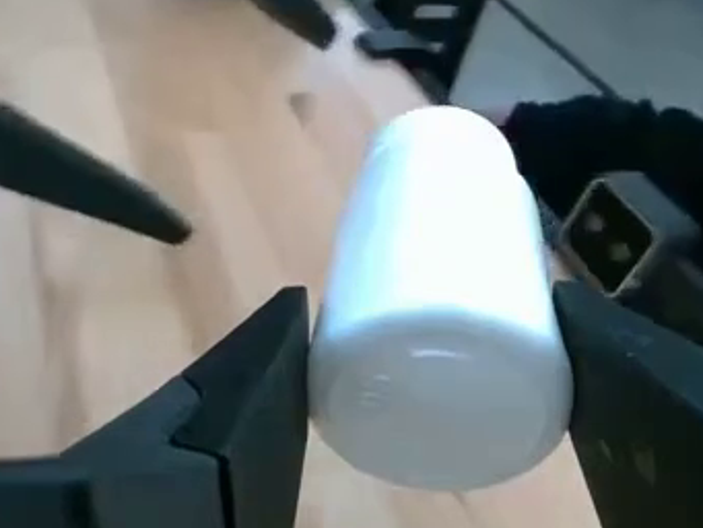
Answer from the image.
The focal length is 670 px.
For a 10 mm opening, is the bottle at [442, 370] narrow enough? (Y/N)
N

